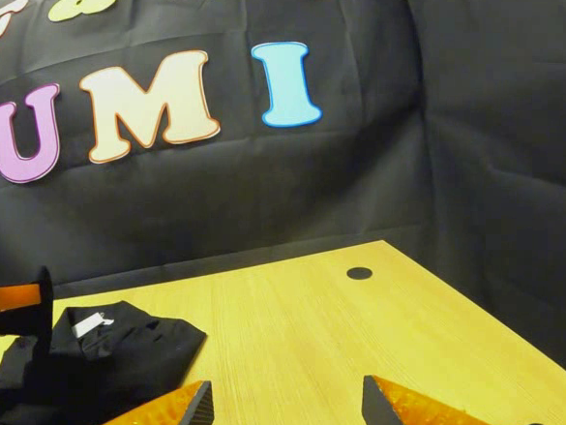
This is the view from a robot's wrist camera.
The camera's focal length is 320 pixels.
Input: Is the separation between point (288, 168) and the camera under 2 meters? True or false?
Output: true
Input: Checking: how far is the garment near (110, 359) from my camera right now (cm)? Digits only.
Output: 39.5
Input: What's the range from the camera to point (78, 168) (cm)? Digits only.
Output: 74.9
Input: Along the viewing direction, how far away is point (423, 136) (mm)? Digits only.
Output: 964
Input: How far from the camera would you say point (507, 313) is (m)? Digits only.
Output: 0.736
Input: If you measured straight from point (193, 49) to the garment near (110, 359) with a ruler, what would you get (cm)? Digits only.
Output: 85.0
